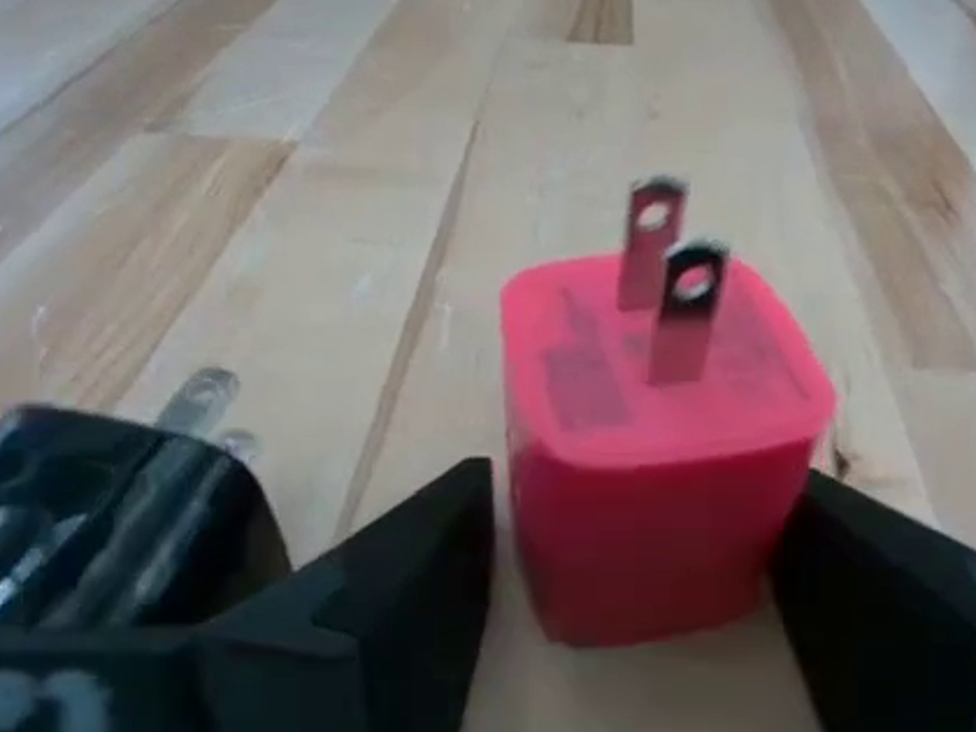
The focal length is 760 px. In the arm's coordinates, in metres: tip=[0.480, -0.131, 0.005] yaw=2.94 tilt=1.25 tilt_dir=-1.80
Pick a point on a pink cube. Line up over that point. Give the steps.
Pink cube: at (658, 447)
Spot straight below the gripper: (634, 491)
Gap right in the image ≈ -0.003 m
Gap up in the image ≈ -0.022 m (measured in the arm's xy plane; from this camera angle, the point appears above the landing spot)
Image right, in the arm's axes = (cos(yaw), sin(yaw)) = (cos(2.94), sin(2.94)) = (-0.980, 0.200)
Image up, in the arm's axes = (-sin(yaw), cos(yaw)) = (-0.200, -0.980)
Move = gap right × image right + gap up × image up = -0.003 × (-0.980, 0.200) + (-0.022) × (-0.200, -0.980) = (0.007, 0.021) m
Goal = tip + move = (0.480, -0.131) + (0.007, 0.021) = (0.487, -0.110) m
Distance to move = √(0.007² + 0.021²) = 0.022 m
Lined up already (within 0.02 m)? 0.022 ≥ 0.02, so no
